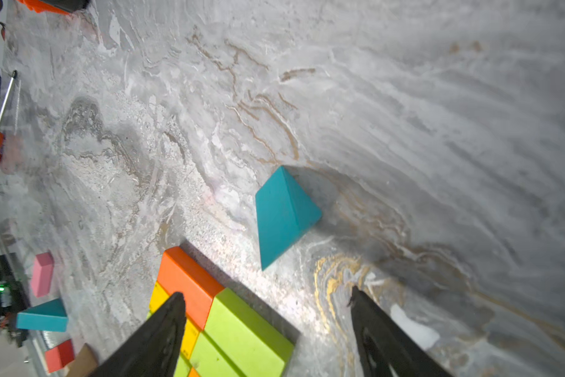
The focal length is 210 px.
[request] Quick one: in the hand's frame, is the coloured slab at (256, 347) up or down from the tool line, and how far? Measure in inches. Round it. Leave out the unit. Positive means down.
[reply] 2
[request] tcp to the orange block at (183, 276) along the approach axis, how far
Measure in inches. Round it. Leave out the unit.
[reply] 2
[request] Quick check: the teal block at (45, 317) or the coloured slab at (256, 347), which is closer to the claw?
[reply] coloured slab
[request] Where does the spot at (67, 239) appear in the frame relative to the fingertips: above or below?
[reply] above
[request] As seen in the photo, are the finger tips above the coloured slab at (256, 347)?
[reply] yes
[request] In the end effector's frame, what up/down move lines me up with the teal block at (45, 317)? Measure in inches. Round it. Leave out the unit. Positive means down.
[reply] 8
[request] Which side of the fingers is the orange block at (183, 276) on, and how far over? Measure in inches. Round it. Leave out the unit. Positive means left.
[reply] 3
